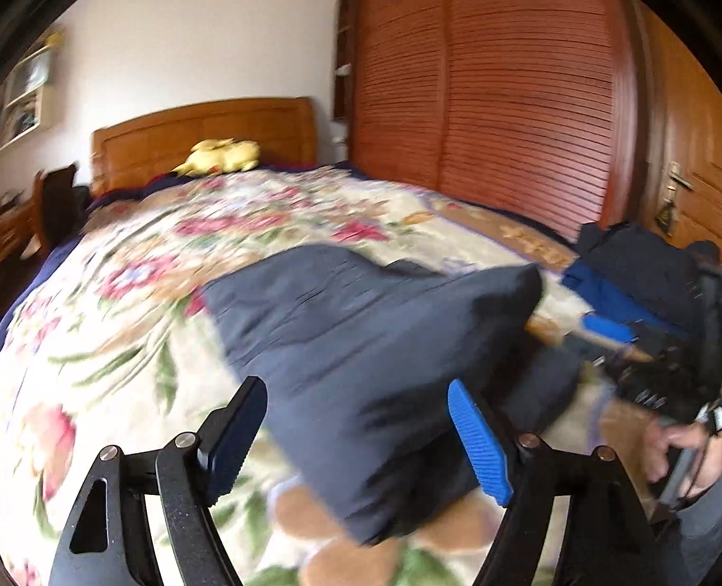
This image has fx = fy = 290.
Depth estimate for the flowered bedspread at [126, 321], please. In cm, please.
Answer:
34.5 cm
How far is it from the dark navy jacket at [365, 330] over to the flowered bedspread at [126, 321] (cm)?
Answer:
38.7 cm
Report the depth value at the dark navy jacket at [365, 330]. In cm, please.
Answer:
21.1 cm
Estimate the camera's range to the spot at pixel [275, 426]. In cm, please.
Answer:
19.3 cm
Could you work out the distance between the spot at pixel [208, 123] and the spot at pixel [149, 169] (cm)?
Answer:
42.1 cm
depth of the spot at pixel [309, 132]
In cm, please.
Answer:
164.7 cm
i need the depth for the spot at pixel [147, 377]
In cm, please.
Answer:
26.2 cm
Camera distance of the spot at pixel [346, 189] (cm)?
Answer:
103.5 cm
